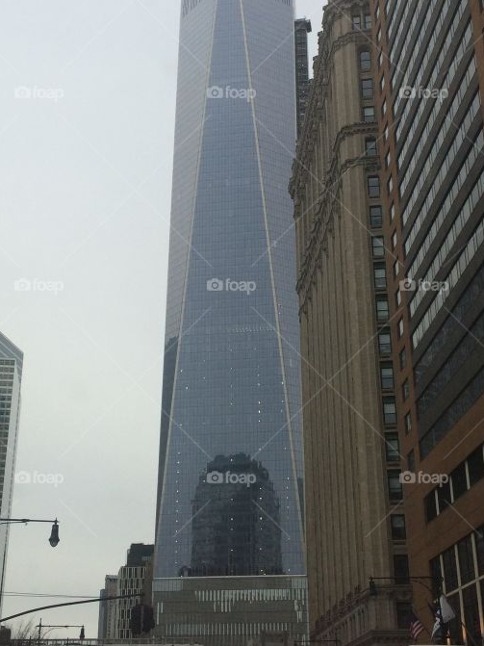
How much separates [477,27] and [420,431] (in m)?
30.3

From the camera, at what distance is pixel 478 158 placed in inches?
2508

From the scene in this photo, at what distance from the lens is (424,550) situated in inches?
2977

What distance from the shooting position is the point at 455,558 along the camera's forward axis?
222ft

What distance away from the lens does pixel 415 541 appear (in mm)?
78486

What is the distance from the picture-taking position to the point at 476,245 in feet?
211

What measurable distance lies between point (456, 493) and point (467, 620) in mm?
7754

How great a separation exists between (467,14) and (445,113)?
24.2ft

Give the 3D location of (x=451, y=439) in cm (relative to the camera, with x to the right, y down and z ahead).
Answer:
(1385, 759, 6893)

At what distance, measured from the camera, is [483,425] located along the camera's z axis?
61529 mm

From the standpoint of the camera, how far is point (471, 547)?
6446cm

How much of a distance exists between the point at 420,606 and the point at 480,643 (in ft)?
52.8

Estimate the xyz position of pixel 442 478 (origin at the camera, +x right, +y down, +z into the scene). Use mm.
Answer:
(13593, 10480, 71133)

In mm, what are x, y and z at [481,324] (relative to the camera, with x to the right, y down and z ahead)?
(14664, 37, 63223)

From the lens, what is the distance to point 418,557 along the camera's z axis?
254ft

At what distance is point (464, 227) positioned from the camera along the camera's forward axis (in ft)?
219
